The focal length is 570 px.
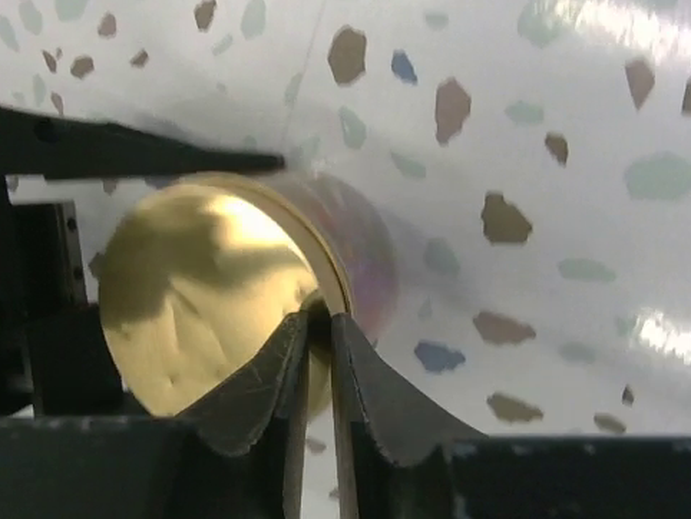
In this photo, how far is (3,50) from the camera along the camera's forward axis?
0.25m

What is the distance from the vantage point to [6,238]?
0.584ft

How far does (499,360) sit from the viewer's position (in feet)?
0.67

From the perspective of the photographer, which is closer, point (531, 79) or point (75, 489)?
point (75, 489)

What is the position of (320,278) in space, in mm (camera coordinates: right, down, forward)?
(-7, 5, 151)

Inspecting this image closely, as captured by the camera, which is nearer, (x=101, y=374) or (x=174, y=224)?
(x=174, y=224)

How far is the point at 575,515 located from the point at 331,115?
0.18m

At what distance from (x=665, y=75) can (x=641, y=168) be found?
1.05 inches

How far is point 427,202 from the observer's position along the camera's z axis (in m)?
0.20

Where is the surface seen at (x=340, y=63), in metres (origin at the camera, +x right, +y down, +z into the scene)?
(-0.002, -0.068, 0.196)

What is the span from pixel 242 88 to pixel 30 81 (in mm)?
114

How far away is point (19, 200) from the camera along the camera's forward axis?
0.890 feet

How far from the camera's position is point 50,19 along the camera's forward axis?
0.24 metres

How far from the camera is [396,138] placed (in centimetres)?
19.6

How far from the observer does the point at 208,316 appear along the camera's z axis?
0.535 ft

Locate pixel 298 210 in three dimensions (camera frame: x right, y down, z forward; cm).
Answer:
(-1.4, -1.4, 16.2)

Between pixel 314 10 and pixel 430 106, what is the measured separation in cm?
5.3

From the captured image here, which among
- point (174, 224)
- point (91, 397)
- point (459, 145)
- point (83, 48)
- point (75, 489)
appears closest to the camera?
point (75, 489)

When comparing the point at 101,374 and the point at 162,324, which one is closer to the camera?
the point at 162,324

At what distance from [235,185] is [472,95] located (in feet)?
0.27

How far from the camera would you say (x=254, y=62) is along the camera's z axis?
20.8 centimetres

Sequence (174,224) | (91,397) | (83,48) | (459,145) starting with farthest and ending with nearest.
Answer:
(83,48) > (91,397) > (459,145) > (174,224)

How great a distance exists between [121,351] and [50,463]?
0.503 ft
